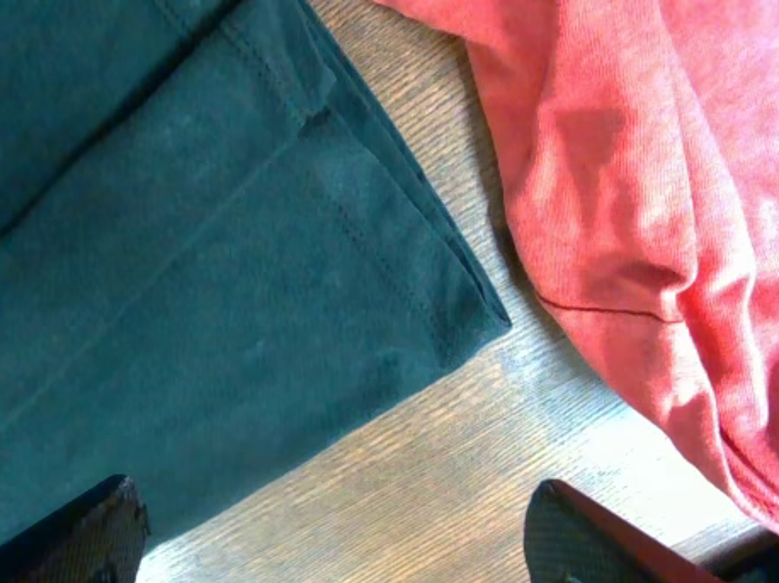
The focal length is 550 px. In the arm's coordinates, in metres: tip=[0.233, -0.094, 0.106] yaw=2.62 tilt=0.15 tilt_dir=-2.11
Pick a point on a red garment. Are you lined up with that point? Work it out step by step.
Red garment: at (684, 111)
Spot straight below the gripper: (334, 312)
Gap right in the image ≈ 0.092 m
Gap up in the image ≈ 0.069 m
Image right, in the arm's axes = (cos(yaw), sin(yaw)) = (cos(2.62), sin(2.62)) = (-0.867, 0.498)
Image up, in the arm's axes = (-sin(yaw), cos(yaw)) = (-0.498, -0.867)
Move = gap right × image right + gap up × image up = 0.092 × (-0.867, 0.498) + 0.069 × (-0.498, -0.867) = (-0.114, -0.014) m
New position = tip + move = (0.233, -0.094) + (-0.114, -0.014) = (0.119, -0.108) m
Length of the move = √((-0.114)² + (-0.014)²) = 0.115 m
Lined up (within 0.02 m)? 0.115 ≥ 0.02, so no
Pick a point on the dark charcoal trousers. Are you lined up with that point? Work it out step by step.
Dark charcoal trousers: at (140, 274)
Spot straight below the gripper: (334, 312)
Gap right in the image ≈ -0.071 m
Gap up in the image ≈ 0.013 m
Image right, in the arm's axes = (cos(yaw), sin(yaw)) = (cos(2.62), sin(2.62)) = (-0.867, 0.498)
Image up, in the arm's axes = (-sin(yaw), cos(yaw)) = (-0.498, -0.867)
Move = gap right × image right + gap up × image up = -0.071 × (-0.867, 0.498) + 0.013 × (-0.498, -0.867) = (0.055, -0.047) m
New position = tip + move = (0.233, -0.094) + (0.055, -0.047) = (0.288, -0.141) m
Length of the move = √(0.055² + (-0.047)²) = 0.072 m
Lined up (within 0.02 m)? 0.072 ≥ 0.02, so no
